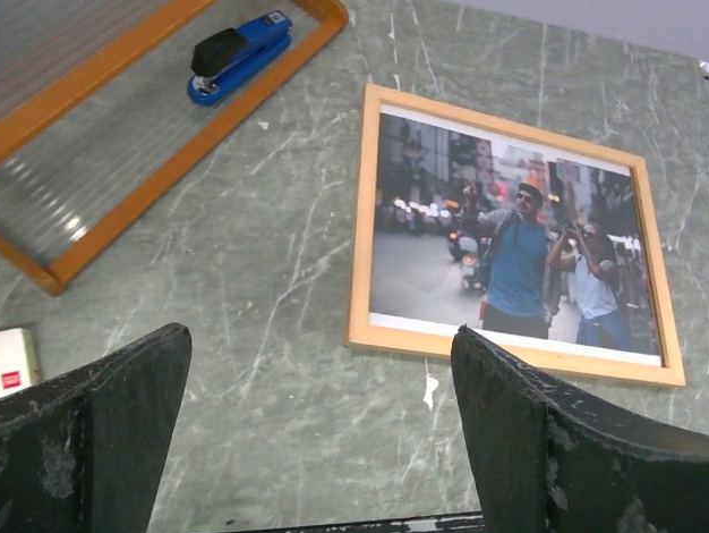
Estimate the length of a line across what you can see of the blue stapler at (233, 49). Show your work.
Actual span ≈ 6.3 cm
Edges: (220, 32), (253, 75)
Apparent span = √((253 − 220)² + (75 − 32)²) = 54 px
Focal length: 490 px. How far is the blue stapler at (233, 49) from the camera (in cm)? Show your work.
Distance from the camera = focal length × actual span / apparent span = 490 × 6.3 / 54 = 57.2 cm
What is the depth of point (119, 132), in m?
0.52
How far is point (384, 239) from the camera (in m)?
0.57
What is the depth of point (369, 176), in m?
0.59
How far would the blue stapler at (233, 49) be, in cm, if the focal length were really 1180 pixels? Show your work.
Distance from the camera = focal length × actual span / apparent span = 1180 × 6.3 / 54 = 137.7 cm
